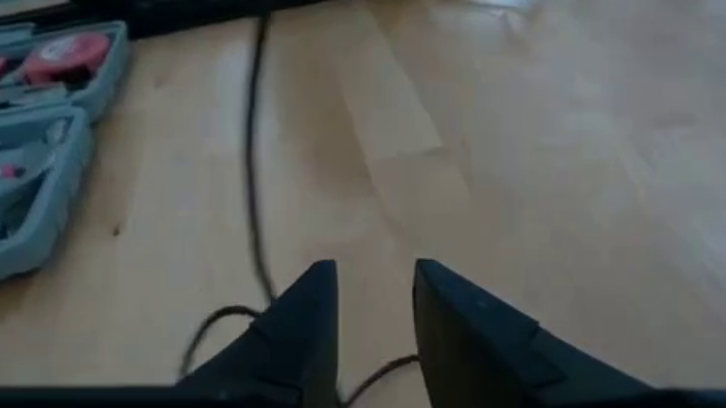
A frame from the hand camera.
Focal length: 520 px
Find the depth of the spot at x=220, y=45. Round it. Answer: Estimated at 40 cm.
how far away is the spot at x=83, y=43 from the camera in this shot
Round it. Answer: Close to 37 cm.
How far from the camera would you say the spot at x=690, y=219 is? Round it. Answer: It's roughly 23 cm from the lens.
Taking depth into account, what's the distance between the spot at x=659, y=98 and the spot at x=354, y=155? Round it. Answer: That's roughly 17 cm.
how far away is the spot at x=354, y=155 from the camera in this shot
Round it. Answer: Depth: 28 cm.
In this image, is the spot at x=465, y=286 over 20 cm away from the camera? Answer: no
